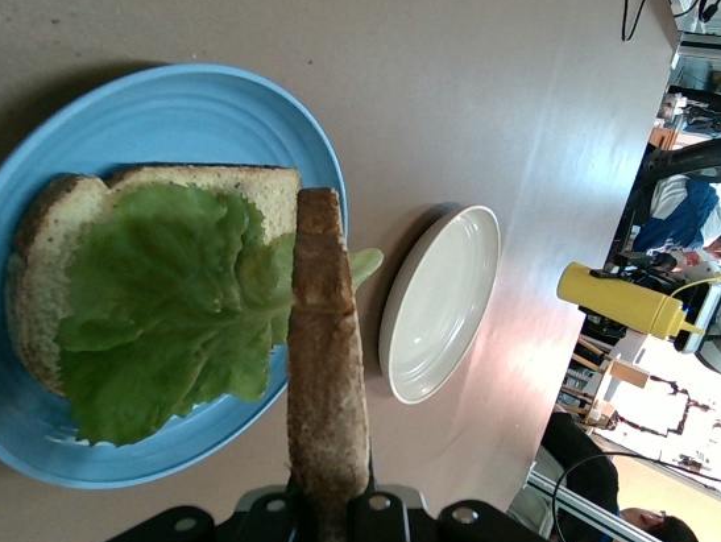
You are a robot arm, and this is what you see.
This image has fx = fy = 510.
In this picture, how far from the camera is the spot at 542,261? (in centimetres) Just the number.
80.7
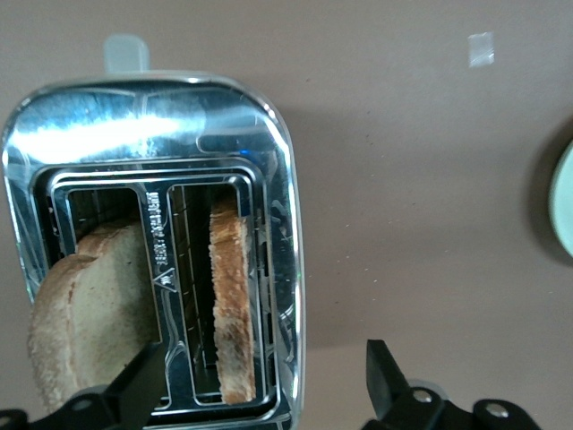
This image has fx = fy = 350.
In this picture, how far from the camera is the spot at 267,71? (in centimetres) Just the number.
33.6
